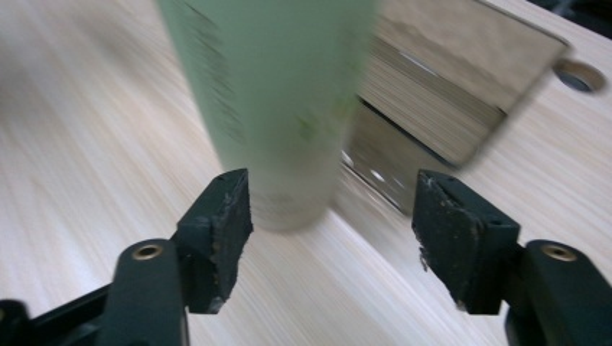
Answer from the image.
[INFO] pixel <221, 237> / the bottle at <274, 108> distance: 66 mm.
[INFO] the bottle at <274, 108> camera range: 125 mm.
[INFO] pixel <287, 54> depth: 106 mm.
